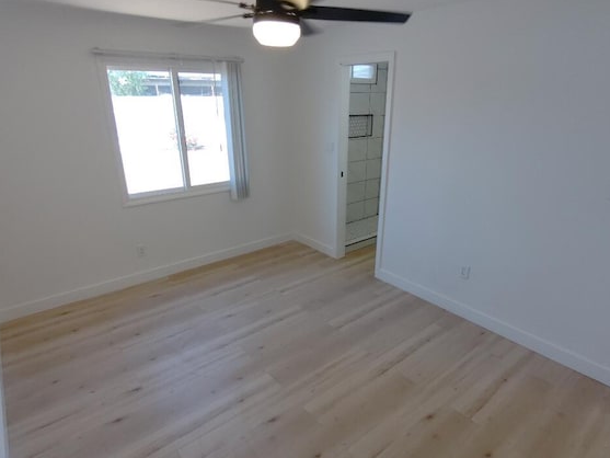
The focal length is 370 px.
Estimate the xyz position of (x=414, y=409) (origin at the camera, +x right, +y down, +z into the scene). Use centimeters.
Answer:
(67, 110, 221)

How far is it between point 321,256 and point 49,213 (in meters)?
2.73

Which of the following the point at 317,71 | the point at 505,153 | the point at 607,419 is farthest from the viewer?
the point at 317,71

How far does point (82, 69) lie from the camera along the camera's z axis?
3145 mm

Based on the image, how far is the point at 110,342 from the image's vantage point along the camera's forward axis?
2.90 metres

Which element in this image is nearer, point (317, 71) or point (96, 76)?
point (96, 76)

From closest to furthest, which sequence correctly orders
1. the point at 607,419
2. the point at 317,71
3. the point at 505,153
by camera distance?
the point at 607,419 → the point at 505,153 → the point at 317,71

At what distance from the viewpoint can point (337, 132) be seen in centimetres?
397

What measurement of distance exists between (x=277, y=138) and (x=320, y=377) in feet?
9.80

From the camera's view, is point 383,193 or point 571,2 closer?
point 571,2

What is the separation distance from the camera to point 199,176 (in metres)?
4.09

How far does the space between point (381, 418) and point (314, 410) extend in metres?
0.40

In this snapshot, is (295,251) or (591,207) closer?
(591,207)

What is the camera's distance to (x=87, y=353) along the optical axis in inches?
109

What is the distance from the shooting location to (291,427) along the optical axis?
82.6 inches

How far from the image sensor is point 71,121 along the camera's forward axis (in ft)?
10.4

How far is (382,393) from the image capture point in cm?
233

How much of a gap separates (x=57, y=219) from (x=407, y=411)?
3208 mm

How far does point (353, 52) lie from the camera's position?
357 centimetres

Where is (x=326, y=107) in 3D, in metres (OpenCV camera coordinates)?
(0.24, -1.32, 4.03)

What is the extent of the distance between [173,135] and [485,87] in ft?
9.46

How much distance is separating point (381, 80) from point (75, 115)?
12.5 feet

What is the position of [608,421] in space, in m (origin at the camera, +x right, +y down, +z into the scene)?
(1.79, 1.13, 2.09)
